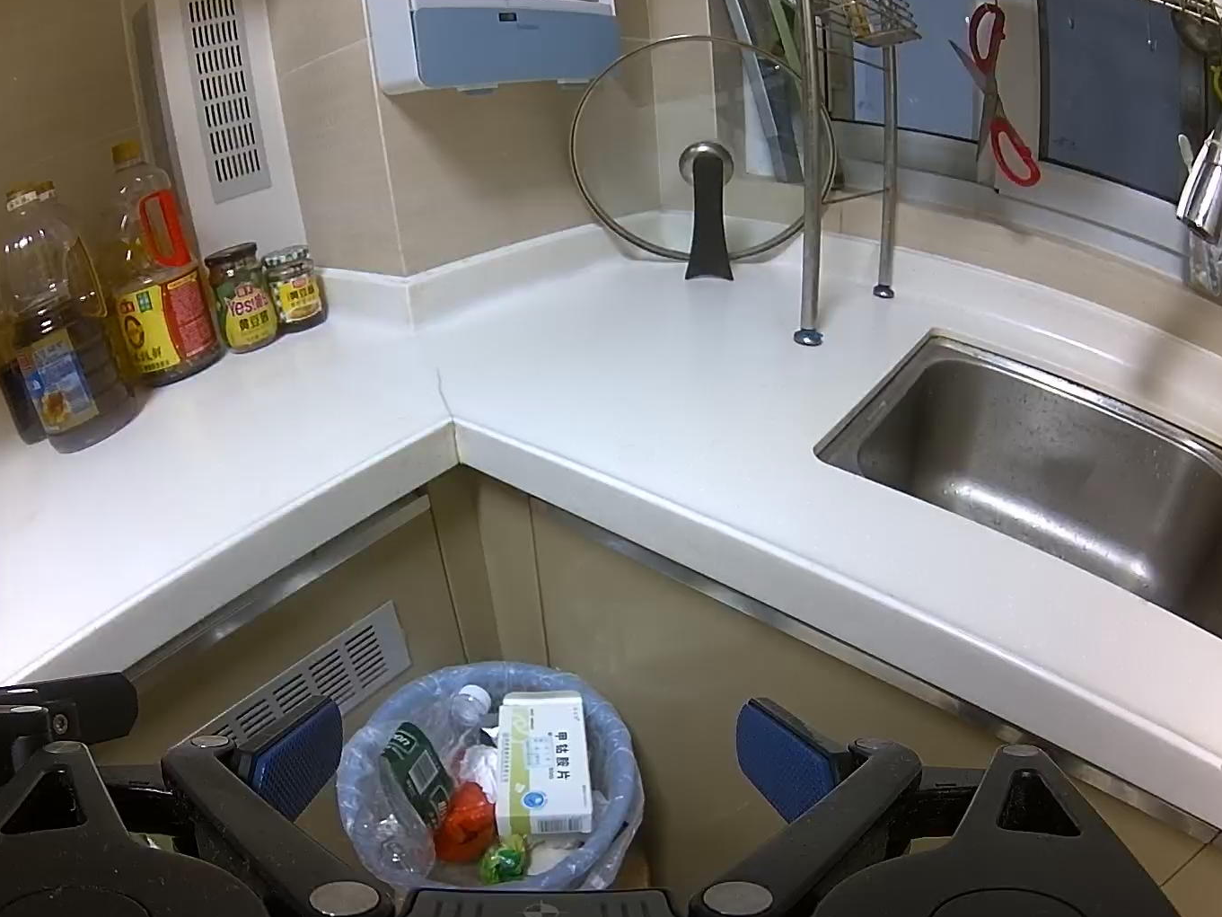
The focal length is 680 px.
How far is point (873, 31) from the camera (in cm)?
45.9
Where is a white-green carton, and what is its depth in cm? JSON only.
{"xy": [543, 788], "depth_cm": 52.8}
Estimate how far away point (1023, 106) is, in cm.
47.5
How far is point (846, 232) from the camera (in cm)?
72.5
